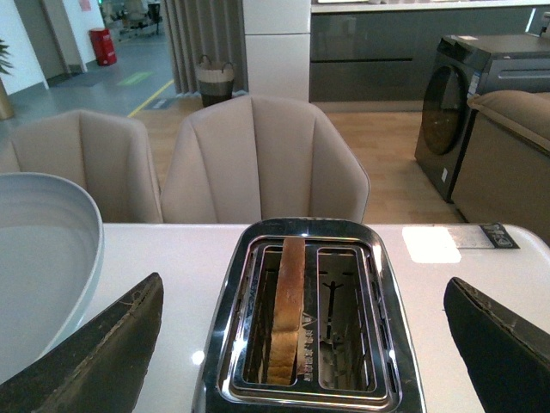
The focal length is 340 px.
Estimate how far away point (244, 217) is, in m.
0.900
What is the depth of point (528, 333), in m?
0.074
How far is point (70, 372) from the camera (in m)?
0.063
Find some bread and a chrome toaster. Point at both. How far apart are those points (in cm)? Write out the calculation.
Bread: at (286, 310), depth ≈ 23.9 cm
Chrome toaster: at (391, 361), depth ≈ 23.9 cm
Gap in the image plane ≈ 8.2 cm
Depth gap = 23.9 − 23.9 = 0.0 cm
Straight-line distance = √(gap in the image plane² + depth gap²) = √(8.2² + 0.0²) = 8.2 cm
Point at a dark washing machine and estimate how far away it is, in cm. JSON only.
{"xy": [467, 94], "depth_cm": 183.4}
